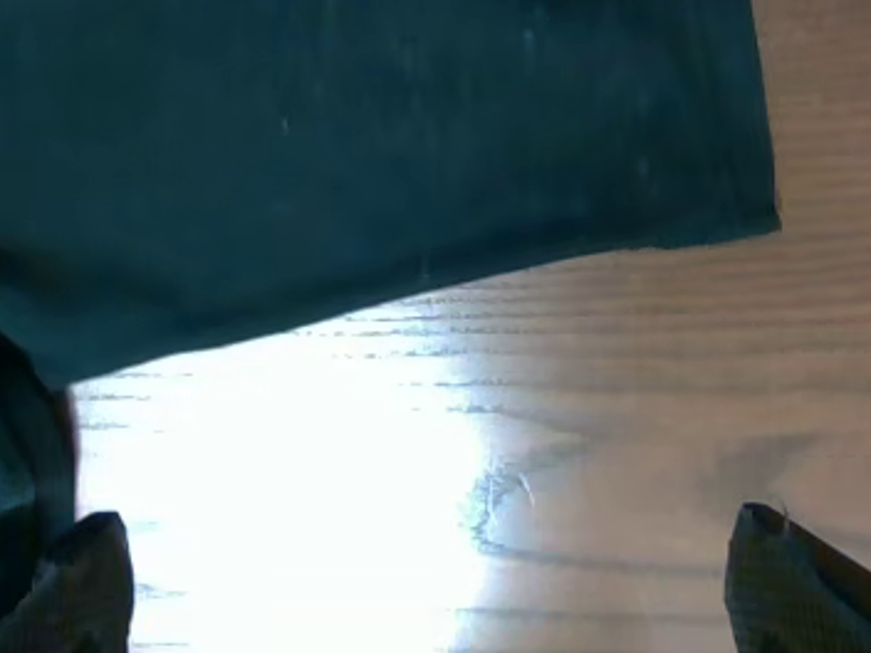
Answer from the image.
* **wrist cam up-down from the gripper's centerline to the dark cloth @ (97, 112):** Up 0.017 m.
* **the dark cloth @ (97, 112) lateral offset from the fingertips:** Left 0.100 m.
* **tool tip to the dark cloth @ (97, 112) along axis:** 0.169 m.
